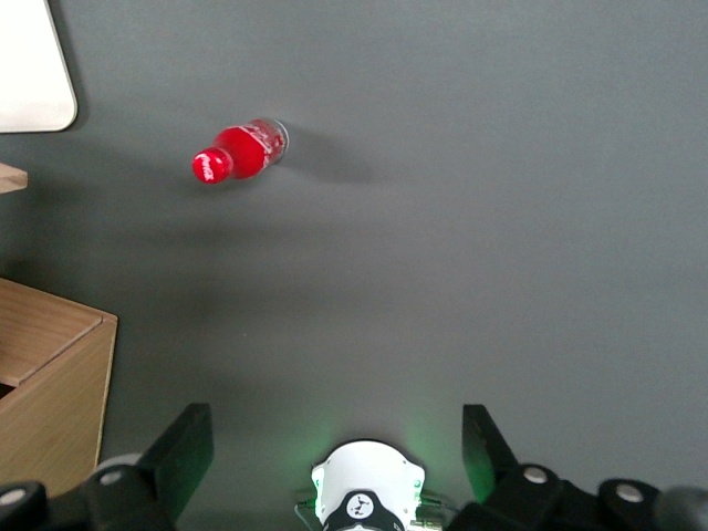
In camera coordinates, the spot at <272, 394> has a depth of sixty-eight centimetres.
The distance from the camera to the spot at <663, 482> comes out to seventy centimetres.
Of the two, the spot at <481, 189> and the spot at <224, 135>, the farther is the spot at <481, 189>.
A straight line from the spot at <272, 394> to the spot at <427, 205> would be thirty-eight centimetres long.
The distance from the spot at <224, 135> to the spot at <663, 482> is eighty-five centimetres.
